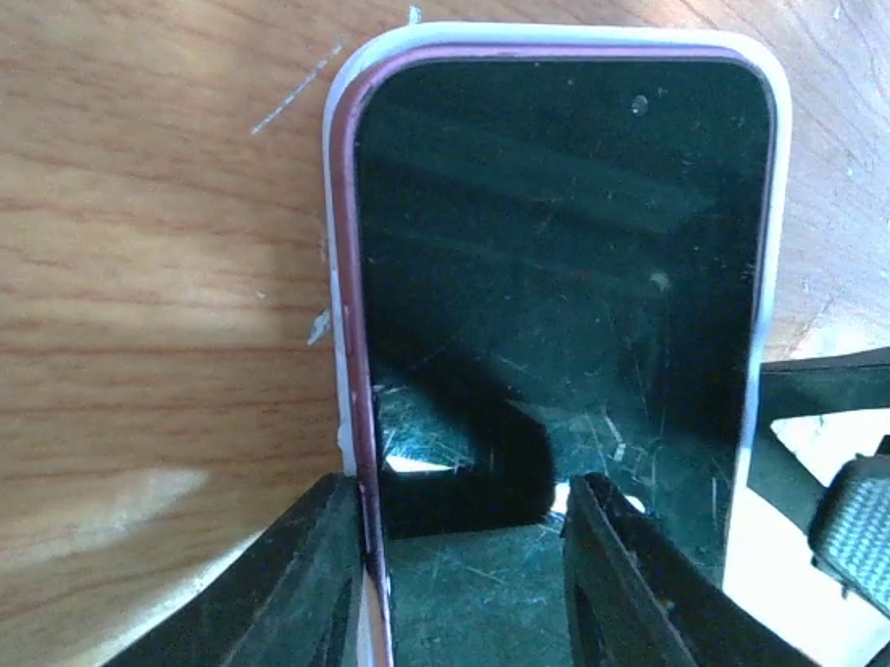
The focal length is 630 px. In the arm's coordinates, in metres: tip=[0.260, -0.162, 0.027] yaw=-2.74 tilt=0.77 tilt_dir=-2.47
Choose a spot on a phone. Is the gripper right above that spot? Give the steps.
Phone: pixel (566, 263)
Going straight down, the gripper lands at: (459, 510)
Error right in the image ≈ 0.016 m
Error up in the image ≈ 0.038 m
Image right, in the arm's axes = (cos(yaw), sin(yaw)) = (cos(-2.74), sin(-2.74)) = (-0.920, -0.391)
Image up, in the arm's axes = (-sin(yaw), cos(yaw)) = (0.391, -0.920)
Move = error right · image right + error up · image up = 0.016 · (-0.920, -0.391) + 0.038 · (0.391, -0.920) = (0.000, -0.041) m
Target = tip + move = (0.260, -0.162) + (0.000, -0.041) = (0.260, -0.203) m
Length of the move = √(0.000² + (-0.041)²) = 0.041 m
Lined up (within 0.02 m)? 0.041 ≥ 0.02, so no
